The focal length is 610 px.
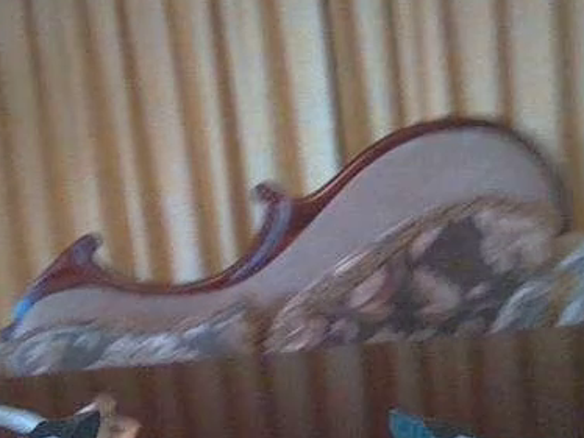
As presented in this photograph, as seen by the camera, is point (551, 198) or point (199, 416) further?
point (551, 198)

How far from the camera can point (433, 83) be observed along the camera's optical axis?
232.2 cm

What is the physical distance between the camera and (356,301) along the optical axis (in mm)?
1512

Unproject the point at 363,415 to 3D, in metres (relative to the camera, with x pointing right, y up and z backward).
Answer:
(0.052, -0.144, -0.442)

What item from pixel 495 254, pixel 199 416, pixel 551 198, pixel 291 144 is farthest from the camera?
pixel 291 144

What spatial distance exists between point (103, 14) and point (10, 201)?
0.81m

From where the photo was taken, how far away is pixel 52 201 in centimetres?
233.9

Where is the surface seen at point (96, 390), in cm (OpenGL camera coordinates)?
(-18.5, -16.2, -54.9)

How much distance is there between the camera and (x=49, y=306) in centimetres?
176.3

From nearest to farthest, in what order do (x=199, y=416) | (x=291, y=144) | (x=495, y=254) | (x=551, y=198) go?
(x=199, y=416) < (x=495, y=254) < (x=551, y=198) < (x=291, y=144)

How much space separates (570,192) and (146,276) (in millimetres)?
1575

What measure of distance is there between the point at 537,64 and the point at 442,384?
81.34 inches

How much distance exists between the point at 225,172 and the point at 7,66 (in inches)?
37.26

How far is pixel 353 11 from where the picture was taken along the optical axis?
229.8cm

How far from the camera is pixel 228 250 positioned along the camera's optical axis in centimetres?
233.1

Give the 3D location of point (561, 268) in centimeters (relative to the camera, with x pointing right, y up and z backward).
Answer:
(61.1, -11.9, -147.0)

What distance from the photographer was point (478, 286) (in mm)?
1476

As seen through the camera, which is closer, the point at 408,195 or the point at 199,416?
the point at 199,416

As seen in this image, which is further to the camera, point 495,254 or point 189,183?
point 189,183

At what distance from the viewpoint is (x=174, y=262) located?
7.731 feet

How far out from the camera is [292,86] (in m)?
2.29

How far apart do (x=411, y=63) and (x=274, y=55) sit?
0.49 meters

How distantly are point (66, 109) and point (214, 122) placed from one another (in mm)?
579
